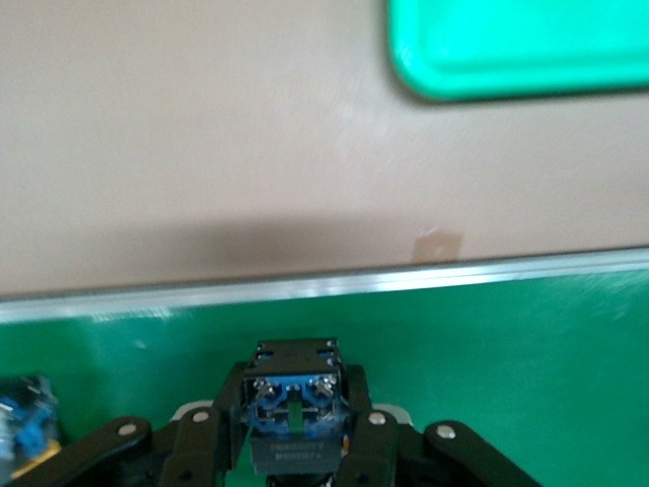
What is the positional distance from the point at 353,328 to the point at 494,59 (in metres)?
0.171

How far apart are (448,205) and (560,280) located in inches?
2.96

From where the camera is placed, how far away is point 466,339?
19.7 centimetres

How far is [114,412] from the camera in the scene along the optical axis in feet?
0.647

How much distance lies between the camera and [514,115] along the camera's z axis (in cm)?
23.0

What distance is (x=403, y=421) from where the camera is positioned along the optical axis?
0.143m

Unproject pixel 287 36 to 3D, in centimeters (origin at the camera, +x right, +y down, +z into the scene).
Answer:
(-2.3, -11.9, 22.1)

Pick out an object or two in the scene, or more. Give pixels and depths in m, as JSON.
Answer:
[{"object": "button", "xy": [294, 416], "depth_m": 0.132}]

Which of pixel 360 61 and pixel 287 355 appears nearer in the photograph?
pixel 287 355

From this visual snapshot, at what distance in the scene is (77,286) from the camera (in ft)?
0.813

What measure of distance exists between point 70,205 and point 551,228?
0.297m

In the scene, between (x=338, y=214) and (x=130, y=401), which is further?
(x=338, y=214)

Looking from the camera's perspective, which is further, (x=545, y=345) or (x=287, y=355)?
(x=545, y=345)

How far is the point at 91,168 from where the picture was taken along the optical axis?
234 mm

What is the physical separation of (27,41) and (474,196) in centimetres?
27.4

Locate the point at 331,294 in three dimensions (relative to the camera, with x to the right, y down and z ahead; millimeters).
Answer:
(2, 24, 188)

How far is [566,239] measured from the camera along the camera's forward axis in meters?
0.244

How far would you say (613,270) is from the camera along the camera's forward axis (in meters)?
0.192
